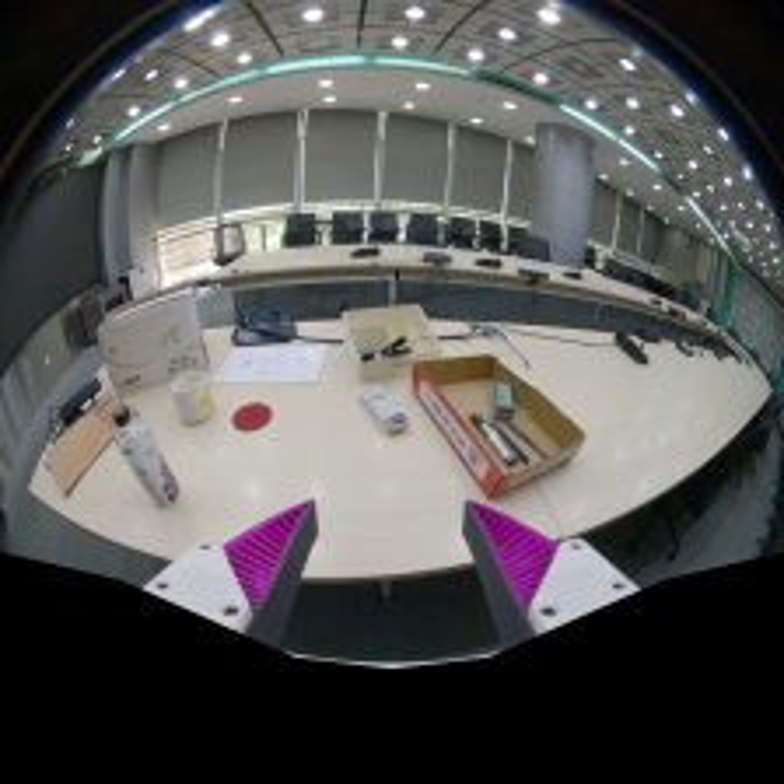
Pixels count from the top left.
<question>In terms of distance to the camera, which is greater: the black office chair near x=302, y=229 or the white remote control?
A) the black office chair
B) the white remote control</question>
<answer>A</answer>
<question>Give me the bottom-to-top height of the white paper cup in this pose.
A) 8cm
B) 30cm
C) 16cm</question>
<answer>A</answer>
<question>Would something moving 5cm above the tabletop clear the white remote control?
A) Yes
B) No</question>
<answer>A</answer>
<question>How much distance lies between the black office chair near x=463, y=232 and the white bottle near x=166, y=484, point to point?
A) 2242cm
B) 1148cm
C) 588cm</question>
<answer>C</answer>
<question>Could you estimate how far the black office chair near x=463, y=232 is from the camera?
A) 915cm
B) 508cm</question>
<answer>B</answer>
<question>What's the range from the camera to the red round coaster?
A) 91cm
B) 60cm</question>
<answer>B</answer>
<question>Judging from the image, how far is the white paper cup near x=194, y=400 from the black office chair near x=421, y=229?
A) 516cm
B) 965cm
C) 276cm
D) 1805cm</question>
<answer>A</answer>
